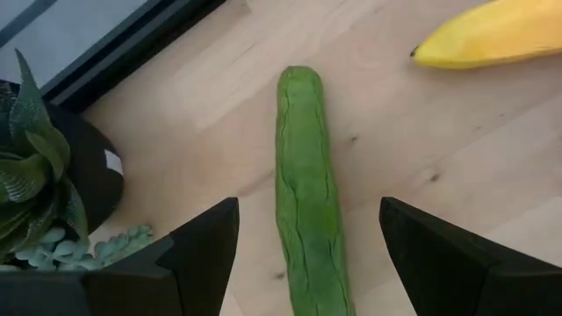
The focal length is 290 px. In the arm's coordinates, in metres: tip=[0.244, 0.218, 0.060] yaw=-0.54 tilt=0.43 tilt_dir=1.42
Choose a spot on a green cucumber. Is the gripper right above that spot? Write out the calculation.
Green cucumber: pixel (307, 202)
Where the gripper would land: (315, 201)
Offset right in the picture ≈ -0.004 m
Offset up in the picture ≈ 0.000 m
Picture right, in the arm's axes = (cos(yaw), sin(yaw)) = (cos(-0.54), sin(-0.54)) = (0.858, -0.514)
Picture up, in the arm's axes = (-sin(yaw), cos(yaw)) = (0.514, 0.858)
Move = offset right × picture right + offset up × picture up = -0.004 × (0.858, -0.514) + 0.000 × (0.514, 0.858) = (-0.003, 0.002) m
Goal = tip + move = (0.244, 0.218) + (-0.003, 0.002) = (0.241, 0.220) m
Length of the move = √((-0.003)² + 0.002²) = 0.004 m
Lined up (within 0.02 m)? 0.004 < 0.02, so yes
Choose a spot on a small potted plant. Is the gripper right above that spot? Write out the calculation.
Small potted plant: pixel (44, 176)
Where the gripper would land: (315, 201)
Offset right in the picture ≈ -0.120 m
Offset up in the picture ≈ 0.013 m
Picture right, in the arm's axes = (cos(yaw), sin(yaw)) = (cos(-0.54), sin(-0.54)) = (0.858, -0.514)
Picture up, in the arm's axes = (-sin(yaw), cos(yaw)) = (0.514, 0.858)
Move = offset right × picture right + offset up × picture up = -0.120 × (0.858, -0.514) + 0.013 × (0.514, 0.858) = (-0.096, 0.073) m
Goal = tip + move = (0.244, 0.218) + (-0.096, 0.073) = (0.148, 0.291) m
Length of the move = √((-0.096)² + 0.073²) = 0.121 m
Lined up (within 0.02 m)? 0.121 ≥ 0.02, so no
